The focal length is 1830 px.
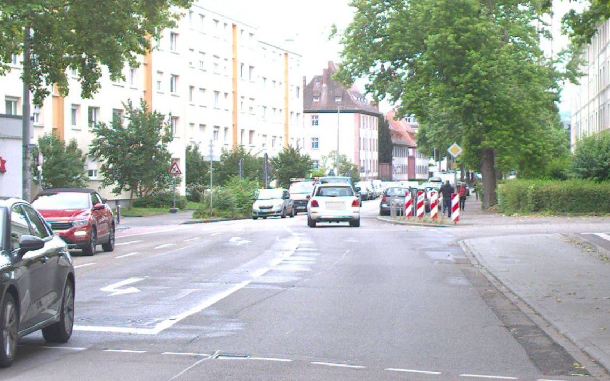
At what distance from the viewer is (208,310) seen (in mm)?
23773

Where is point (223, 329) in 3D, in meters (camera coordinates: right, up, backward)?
(-0.93, -1.57, -20.76)

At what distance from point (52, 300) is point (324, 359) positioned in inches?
107

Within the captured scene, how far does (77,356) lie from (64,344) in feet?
2.99

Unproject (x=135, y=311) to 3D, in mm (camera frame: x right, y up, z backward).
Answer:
(-2159, -1537, -23343)

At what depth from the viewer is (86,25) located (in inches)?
2559

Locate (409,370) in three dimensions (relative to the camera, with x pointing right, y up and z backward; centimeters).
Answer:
(94, -162, -1655)

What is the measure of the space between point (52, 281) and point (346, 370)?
2.73m

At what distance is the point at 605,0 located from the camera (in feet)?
153

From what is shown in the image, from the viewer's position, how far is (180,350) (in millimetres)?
17801

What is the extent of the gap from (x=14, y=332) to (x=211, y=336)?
5.14 meters

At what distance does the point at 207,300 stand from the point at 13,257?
10.5m

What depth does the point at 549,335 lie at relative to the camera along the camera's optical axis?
21275mm

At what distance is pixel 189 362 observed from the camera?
16562 mm

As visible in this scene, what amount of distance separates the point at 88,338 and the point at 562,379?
477cm

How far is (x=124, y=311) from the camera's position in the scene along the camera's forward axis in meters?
23.3

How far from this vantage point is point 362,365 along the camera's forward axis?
55.0 feet

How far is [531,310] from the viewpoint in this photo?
83.6ft
